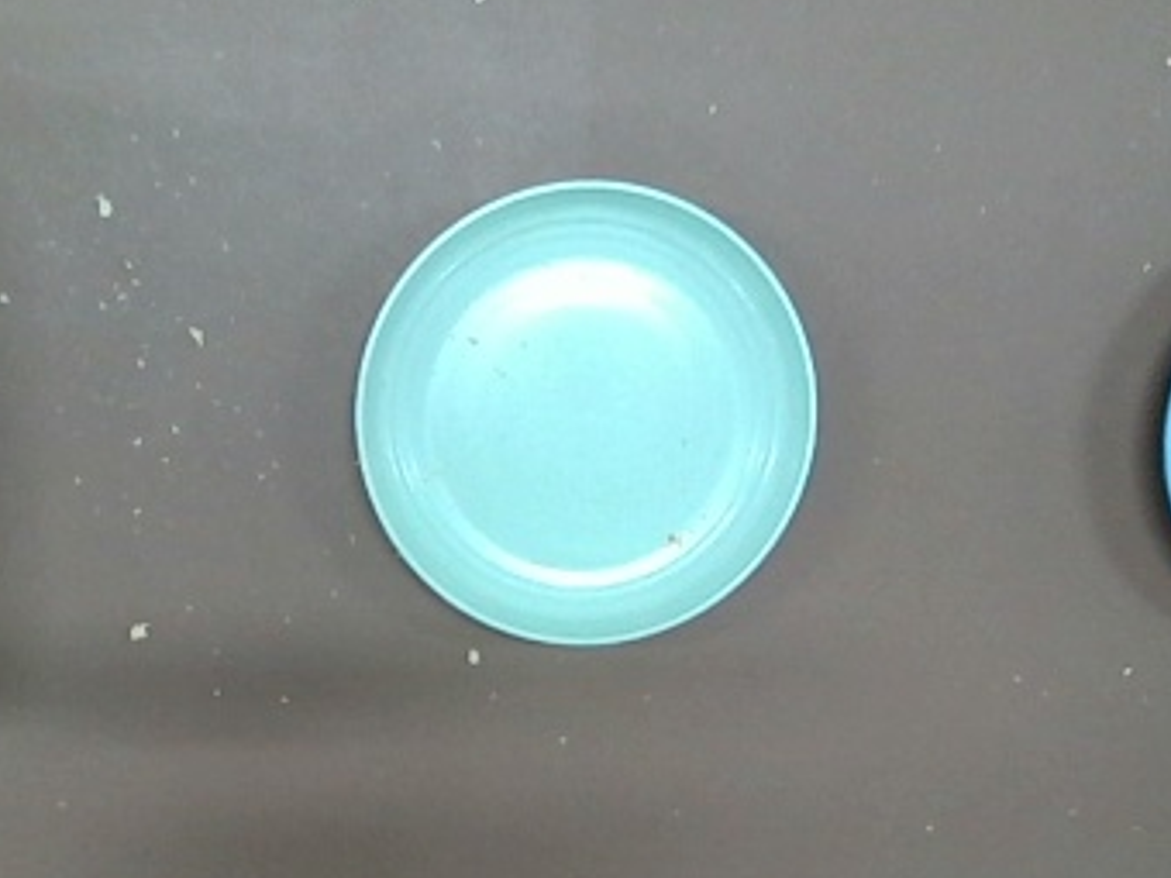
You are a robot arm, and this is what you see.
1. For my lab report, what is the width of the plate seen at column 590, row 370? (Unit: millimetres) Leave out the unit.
198
